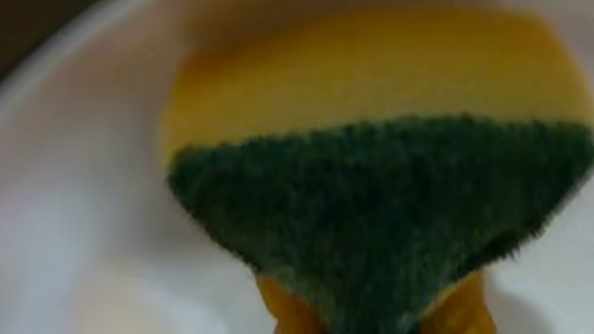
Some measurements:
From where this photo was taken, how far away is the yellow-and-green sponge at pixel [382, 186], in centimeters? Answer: 7.1 centimeters
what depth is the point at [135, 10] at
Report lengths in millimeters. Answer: 87 millimeters
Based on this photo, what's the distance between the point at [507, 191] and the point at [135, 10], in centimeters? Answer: 6.3 centimeters
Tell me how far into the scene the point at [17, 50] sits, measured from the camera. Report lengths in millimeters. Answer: 92 millimeters
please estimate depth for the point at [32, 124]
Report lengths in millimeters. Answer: 93 millimeters
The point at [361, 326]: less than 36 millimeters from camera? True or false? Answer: false
